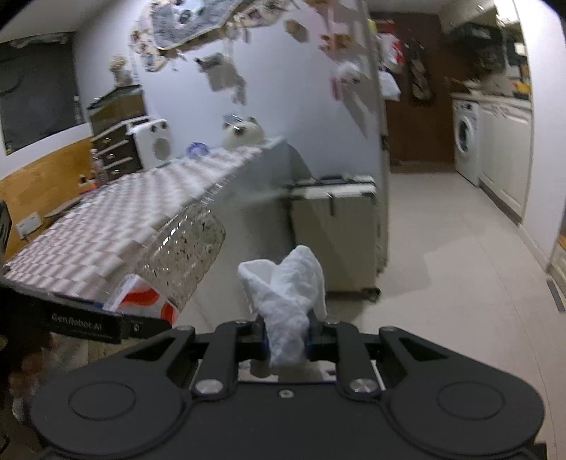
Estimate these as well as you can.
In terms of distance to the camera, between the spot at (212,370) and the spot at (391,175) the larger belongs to the spot at (391,175).
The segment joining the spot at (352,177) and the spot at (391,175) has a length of 188 centimetres.
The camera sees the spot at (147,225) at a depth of 43 centimetres.
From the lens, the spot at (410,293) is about 119 centimetres away.
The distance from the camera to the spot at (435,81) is 227 centimetres.
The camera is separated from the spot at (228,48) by 94 centimetres.
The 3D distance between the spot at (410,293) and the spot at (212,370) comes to 130 centimetres.
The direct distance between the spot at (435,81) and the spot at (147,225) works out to 328 centimetres.
